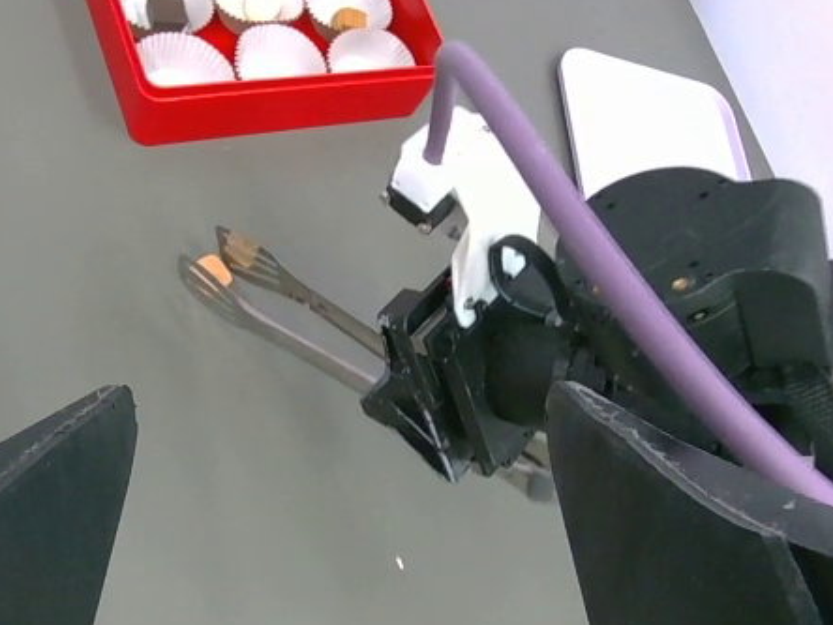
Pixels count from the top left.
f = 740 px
The tan chocolate located at <214, 271> sits 364mm from the gripper's fingertips.
Compared with the jaws, the red box located at <269, 115> is off to the left.
